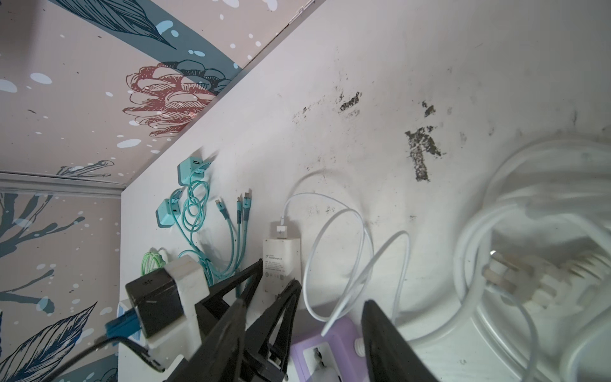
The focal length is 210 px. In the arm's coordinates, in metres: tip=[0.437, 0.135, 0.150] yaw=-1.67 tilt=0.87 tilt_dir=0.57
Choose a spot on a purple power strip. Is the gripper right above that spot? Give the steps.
Purple power strip: at (342, 335)
Where the gripper would land: (387, 266)
Gap right in the image ≈ -0.039 m
Gap up in the image ≈ -0.057 m
Image right, in the arm's axes = (cos(yaw), sin(yaw)) = (cos(-1.67), sin(-1.67)) = (-0.099, -0.995)
Image up, in the arm's axes = (-sin(yaw), cos(yaw)) = (0.995, -0.099)
Move = gap right * image right + gap up * image up = -0.039 * (-0.099, -0.995) + (-0.057) * (0.995, -0.099) = (-0.053, 0.044) m
Target = tip + move = (0.437, 0.135) + (-0.053, 0.044) = (0.384, 0.179) m
Length of the move = sqrt((-0.053)^2 + 0.044^2) = 0.069 m
Lined up (within 0.02 m)? 0.069 >= 0.02, so no
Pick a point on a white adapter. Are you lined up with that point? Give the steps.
White adapter: at (281, 250)
Where the gripper would land: (387, 266)
Gap right in the image ≈ -0.111 m
Gap up in the image ≈ 0.010 m
Image right, in the arm's axes = (cos(yaw), sin(yaw)) = (cos(-1.67), sin(-1.67)) = (-0.099, -0.995)
Image up, in the arm's axes = (-sin(yaw), cos(yaw)) = (0.995, -0.099)
Move = gap right * image right + gap up * image up = -0.111 * (-0.099, -0.995) + 0.010 * (0.995, -0.099) = (0.021, 0.109) m
Target = tip + move = (0.437, 0.135) + (0.021, 0.109) = (0.458, 0.244) m
Length of the move = sqrt(0.021^2 + 0.109^2) = 0.111 m
Lined up (within 0.02 m)? 0.111 >= 0.02, so no
